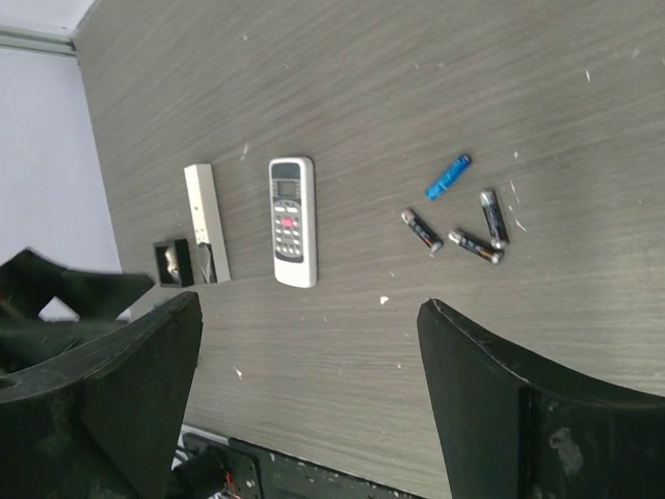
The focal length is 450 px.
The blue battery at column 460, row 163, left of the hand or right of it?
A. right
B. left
A. right
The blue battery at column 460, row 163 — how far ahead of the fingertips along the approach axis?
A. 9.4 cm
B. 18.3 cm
B. 18.3 cm
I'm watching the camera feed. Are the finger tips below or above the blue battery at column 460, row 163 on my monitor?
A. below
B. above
A. below
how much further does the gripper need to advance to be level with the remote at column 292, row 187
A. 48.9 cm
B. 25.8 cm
B. 25.8 cm
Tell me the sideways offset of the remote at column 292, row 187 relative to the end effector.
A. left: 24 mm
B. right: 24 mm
A. left: 24 mm
